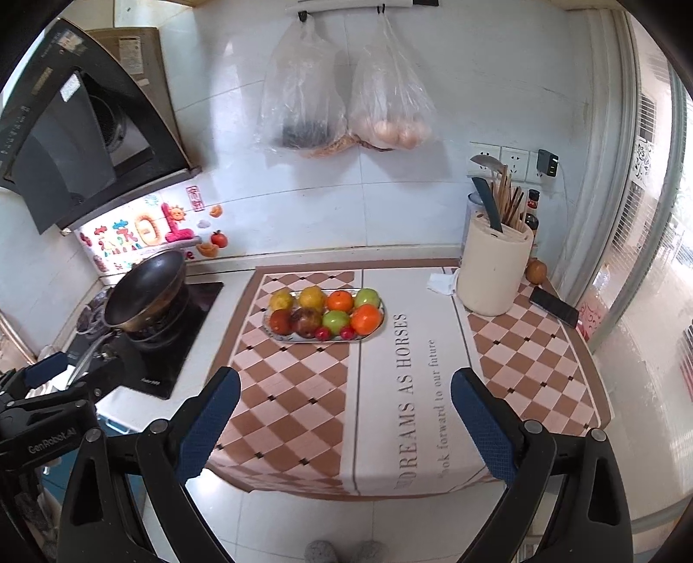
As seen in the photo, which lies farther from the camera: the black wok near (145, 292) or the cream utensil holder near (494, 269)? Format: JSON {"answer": "black wok"}
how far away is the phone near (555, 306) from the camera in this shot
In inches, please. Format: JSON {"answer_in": 21.2}
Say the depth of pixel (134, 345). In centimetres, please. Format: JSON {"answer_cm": 59.8}
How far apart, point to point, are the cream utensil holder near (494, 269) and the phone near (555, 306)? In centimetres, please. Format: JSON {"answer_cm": 26.1}
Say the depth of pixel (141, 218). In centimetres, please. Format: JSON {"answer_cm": 68.3}
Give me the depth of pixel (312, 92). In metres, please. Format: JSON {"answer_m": 0.383}
